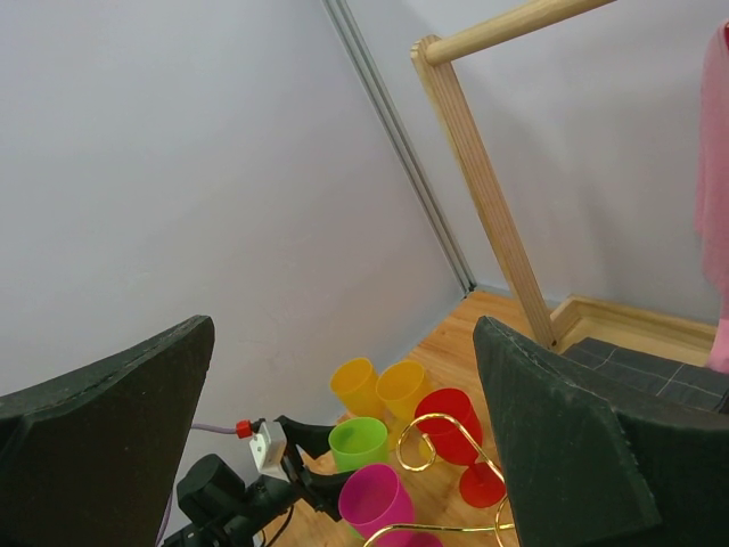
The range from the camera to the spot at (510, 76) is 27.4 inches.
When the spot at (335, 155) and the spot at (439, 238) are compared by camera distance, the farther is the spot at (439, 238).
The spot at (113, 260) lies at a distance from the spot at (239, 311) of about 9.7 inches.
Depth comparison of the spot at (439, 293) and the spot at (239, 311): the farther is the spot at (439, 293).
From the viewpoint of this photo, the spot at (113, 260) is 29.8 inches away.
